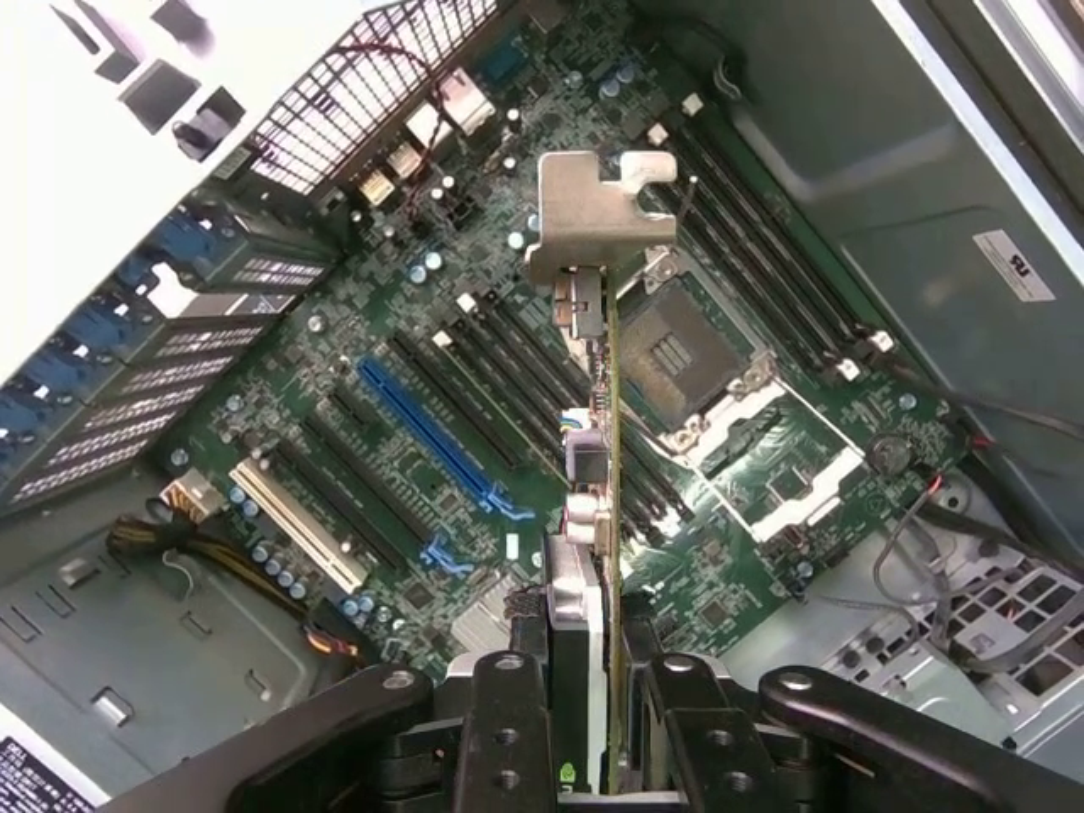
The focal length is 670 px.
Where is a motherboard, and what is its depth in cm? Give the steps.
Location: (381, 447)
Opposite edges: (342, 612), (784, 195)
Size in pixels = √((784 - 342)² + (612 - 195)²) = 608 px
Real size ≈ 30.7 cm
Depth = focal length × real size / size in pixels = 670 × 30.7 / 608 = 33.8 cm
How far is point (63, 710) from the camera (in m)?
0.221
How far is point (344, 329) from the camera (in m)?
0.331
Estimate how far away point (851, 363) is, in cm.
31.8
